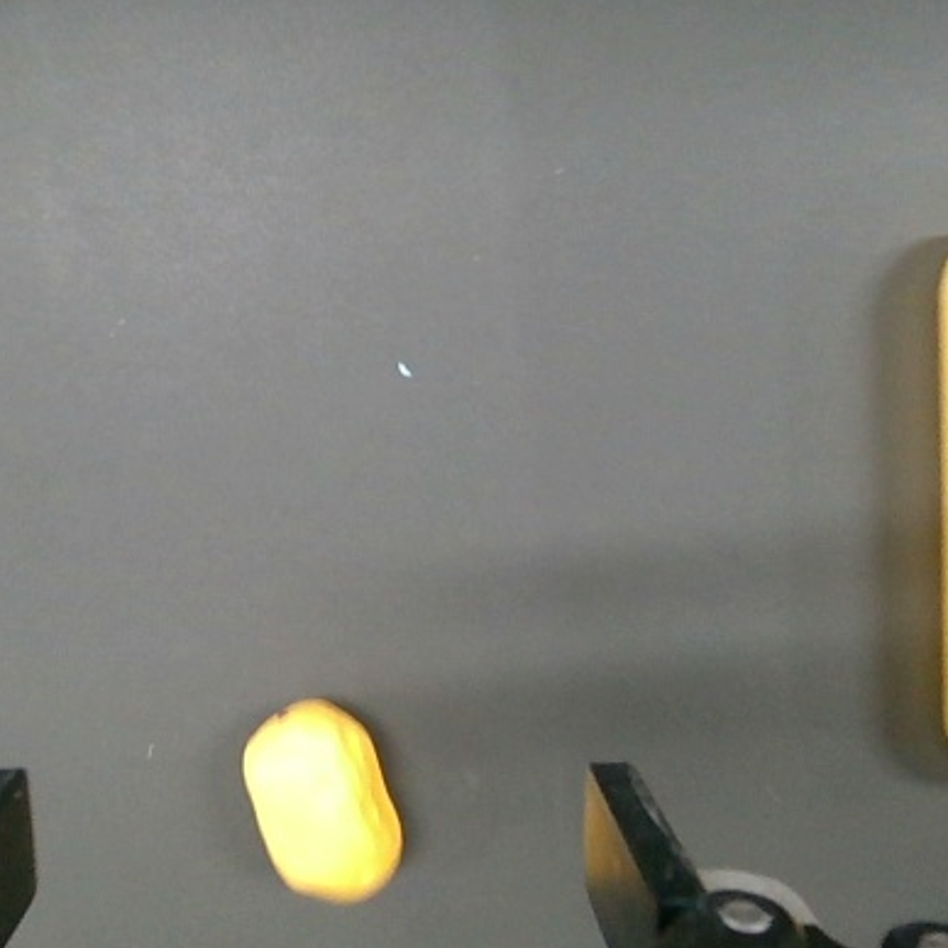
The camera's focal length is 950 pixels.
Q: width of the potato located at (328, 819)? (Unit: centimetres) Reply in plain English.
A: Edge to edge, the potato located at (328, 819) spans 5.9cm.
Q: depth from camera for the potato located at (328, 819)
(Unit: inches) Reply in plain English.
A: The range from the camera to the potato located at (328, 819) is 16.6in.
